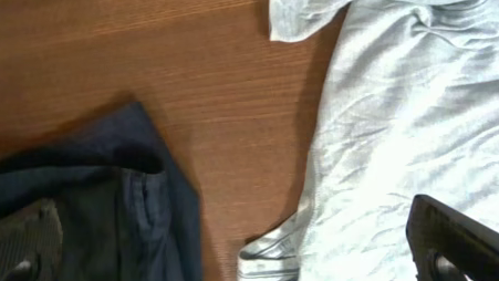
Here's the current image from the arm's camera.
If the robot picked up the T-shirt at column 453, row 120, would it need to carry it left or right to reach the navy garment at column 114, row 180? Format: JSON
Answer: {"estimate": "left"}
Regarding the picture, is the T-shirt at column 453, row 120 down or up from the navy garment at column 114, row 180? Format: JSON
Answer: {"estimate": "up"}
